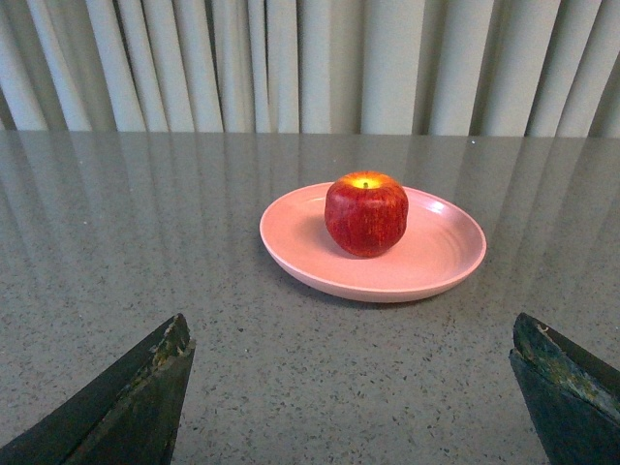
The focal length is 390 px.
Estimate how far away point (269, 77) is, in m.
0.672
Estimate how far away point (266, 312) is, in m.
0.282
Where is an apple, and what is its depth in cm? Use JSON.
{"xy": [366, 203], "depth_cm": 30.2}
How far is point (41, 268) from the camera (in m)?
0.331
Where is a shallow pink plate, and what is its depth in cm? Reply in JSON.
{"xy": [440, 251], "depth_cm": 34.9}
